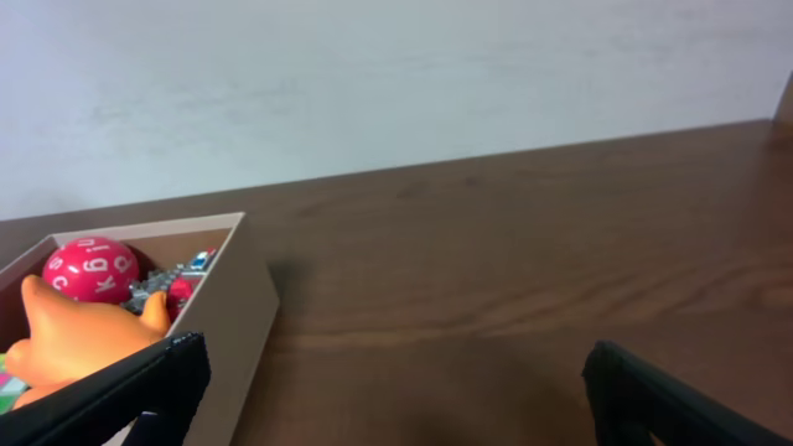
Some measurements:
Measure the gap from the fingertips to the ball seen at 91,269. Answer in cm. No need to be exact. Say it as you would aloud. thirty-three centimetres
how far sideways is the toy seen at 76,335 from the tool tip
Answer in cm. No need to be exact. Say it as you would aloud. twenty-one centimetres to the left
Question for the scene: gripper goes 6 centimetres ahead in its facing direction — is the toy seen at 76,335 still beyond it? True or false? true
